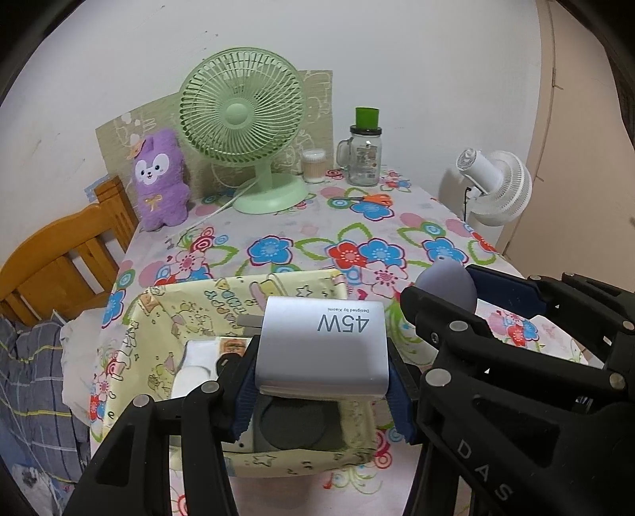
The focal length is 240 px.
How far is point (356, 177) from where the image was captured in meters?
0.526

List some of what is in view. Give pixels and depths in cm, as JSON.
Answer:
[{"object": "egg", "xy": [446, 285], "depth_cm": 11.7}, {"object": "yellow cartoon-print box", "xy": [166, 317], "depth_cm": 21.4}]

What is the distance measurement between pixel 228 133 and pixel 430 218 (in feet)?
1.310

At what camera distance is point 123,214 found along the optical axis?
442mm

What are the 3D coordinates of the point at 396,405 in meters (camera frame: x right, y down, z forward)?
(0.028, 0.048, 0.079)

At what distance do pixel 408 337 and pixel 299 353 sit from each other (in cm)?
20.5

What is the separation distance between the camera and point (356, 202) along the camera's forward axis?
486mm

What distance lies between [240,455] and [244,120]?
393 millimetres

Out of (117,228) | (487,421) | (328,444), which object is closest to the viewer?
(487,421)

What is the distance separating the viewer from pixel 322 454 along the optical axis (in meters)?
0.109

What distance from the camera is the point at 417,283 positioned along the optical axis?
121mm

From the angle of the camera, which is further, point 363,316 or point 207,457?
point 363,316

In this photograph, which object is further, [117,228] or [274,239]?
[117,228]

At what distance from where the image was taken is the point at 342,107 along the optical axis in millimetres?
515

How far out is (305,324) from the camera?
10.6 cm

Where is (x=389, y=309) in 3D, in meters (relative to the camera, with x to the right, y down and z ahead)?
(0.087, 0.040, 0.294)

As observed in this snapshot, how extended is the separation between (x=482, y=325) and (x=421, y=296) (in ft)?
0.109

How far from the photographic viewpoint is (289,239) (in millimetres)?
402
